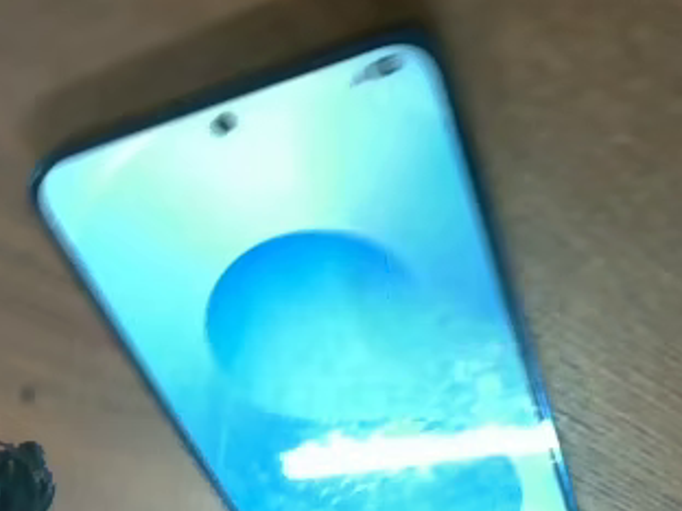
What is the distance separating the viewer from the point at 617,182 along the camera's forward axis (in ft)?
0.449

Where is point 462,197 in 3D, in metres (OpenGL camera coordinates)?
(0.022, 0.010, -0.127)

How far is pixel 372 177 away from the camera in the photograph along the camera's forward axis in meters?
0.126

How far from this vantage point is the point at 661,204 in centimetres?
13.9

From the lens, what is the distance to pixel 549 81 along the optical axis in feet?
0.418

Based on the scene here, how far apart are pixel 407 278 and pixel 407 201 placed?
0.016 meters

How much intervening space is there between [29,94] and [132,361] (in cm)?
5.5

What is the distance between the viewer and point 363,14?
4.79 inches

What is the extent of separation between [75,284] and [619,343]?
0.381 feet

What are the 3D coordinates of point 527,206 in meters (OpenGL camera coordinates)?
(0.037, 0.010, -0.139)

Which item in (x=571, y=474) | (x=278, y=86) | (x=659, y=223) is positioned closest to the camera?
(x=278, y=86)

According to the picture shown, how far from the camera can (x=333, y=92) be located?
11.9 cm

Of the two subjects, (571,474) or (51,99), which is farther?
(571,474)

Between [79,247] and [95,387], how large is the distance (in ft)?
0.127

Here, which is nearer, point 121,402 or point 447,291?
point 447,291

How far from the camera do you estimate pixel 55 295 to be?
5.76 inches

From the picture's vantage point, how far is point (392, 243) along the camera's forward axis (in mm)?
131

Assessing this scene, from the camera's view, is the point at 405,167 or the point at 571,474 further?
the point at 571,474

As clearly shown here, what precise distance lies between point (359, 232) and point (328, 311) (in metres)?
0.018

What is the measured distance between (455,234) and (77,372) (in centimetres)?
8.6

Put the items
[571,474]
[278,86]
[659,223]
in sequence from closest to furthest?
[278,86], [659,223], [571,474]

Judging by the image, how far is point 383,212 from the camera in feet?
0.422

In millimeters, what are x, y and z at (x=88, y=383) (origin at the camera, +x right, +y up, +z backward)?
(-54, -27, -156)
